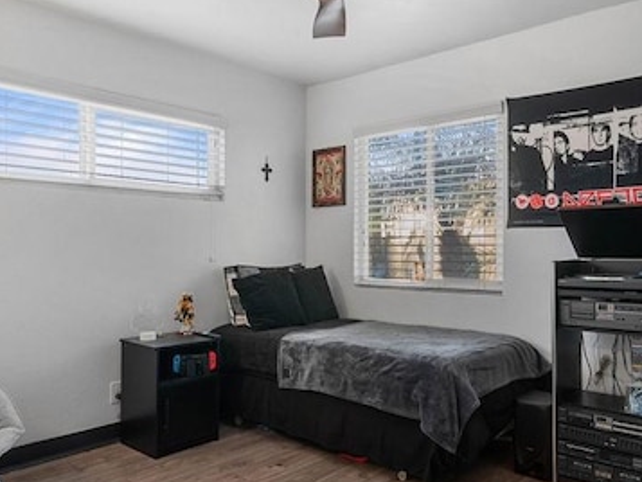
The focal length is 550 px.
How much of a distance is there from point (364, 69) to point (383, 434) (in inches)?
109

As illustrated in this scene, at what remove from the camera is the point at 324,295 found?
4.43 metres

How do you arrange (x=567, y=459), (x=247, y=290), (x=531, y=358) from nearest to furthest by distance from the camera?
(x=567, y=459) → (x=531, y=358) → (x=247, y=290)

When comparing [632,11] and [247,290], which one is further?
[247,290]

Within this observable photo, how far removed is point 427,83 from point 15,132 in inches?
107

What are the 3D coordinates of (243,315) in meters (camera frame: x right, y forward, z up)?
(-0.55, 4.07, -0.54)

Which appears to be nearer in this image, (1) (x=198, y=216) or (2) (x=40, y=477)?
(2) (x=40, y=477)

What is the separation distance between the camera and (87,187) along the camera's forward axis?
3539 millimetres

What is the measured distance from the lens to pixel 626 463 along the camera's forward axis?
8.48ft

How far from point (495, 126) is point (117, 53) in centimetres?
256

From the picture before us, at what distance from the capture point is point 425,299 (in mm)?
4026

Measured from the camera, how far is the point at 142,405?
340 cm

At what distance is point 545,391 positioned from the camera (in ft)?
10.6

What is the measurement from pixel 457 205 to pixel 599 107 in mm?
1150

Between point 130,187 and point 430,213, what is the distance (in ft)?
6.93

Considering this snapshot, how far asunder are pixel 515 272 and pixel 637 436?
1.23 metres

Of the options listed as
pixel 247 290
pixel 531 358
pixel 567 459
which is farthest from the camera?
pixel 247 290

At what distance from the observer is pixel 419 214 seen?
4.14 m

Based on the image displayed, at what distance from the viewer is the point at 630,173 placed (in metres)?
3.03

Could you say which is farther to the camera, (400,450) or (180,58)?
(180,58)

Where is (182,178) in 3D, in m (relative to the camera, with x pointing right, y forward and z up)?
(-0.99, 4.06, 0.45)

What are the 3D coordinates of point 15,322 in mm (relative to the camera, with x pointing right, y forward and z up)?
(-1699, 3214, -454)

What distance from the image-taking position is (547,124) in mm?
3362
